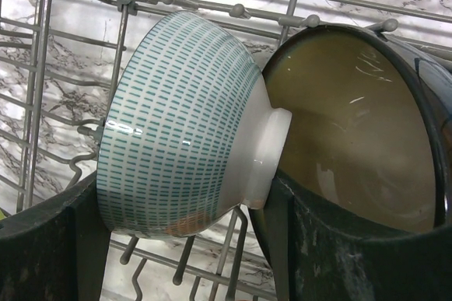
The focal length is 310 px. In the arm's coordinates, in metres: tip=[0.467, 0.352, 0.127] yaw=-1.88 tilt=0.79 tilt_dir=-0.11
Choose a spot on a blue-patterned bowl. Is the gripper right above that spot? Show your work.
Blue-patterned bowl: pixel (195, 134)
Where the gripper would land: (193, 170)
Gap right in the picture ≈ 0.009 m
Gap up in the picture ≈ 0.021 m
Picture right, in the arm's axes = (cos(yaw), sin(yaw)) = (cos(-1.88), sin(-1.88)) = (-0.304, -0.953)
Picture up, in the arm's axes = (-sin(yaw), cos(yaw)) = (0.953, -0.304)
Move = gap right · picture right + gap up · picture up = 0.009 · (-0.304, -0.953) + 0.021 · (0.953, -0.304) = (0.017, -0.015) m
Target = tip + move = (0.467, 0.352) + (0.017, -0.015) = (0.484, 0.337) m
Length of the move = √(0.017² + (-0.015)²) = 0.023 m
Lined up (within 0.02 m)? 0.023 ≥ 0.02, so no
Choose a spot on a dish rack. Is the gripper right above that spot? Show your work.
Dish rack: pixel (26, 36)
Where the gripper would land: (193, 170)
Gap right in the picture ≈ -0.167 m
Gap up in the picture ≈ 0.090 m
Picture right, in the arm's axes = (cos(yaw), sin(yaw)) = (cos(-1.88), sin(-1.88)) = (-0.304, -0.953)
Picture up, in the arm's axes = (-sin(yaw), cos(yaw)) = (0.953, -0.304)
Move = gap right · picture right + gap up · picture up = -0.167 · (-0.304, -0.953) + 0.090 · (0.953, -0.304) = (0.137, 0.132) m
Target = tip + move = (0.467, 0.352) + (0.137, 0.132) = (0.604, 0.484) m
Length of the move = √(0.137² + 0.132²) = 0.190 m
Lined up (within 0.02 m)? 0.190 ≥ 0.02, so no
